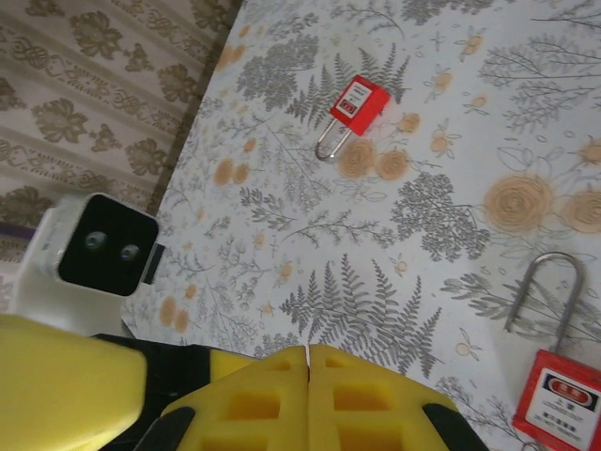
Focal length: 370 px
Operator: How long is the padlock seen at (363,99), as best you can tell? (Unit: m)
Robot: Somewhere around 0.090 m.
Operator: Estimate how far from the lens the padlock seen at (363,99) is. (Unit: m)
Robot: 0.336 m, roughly.
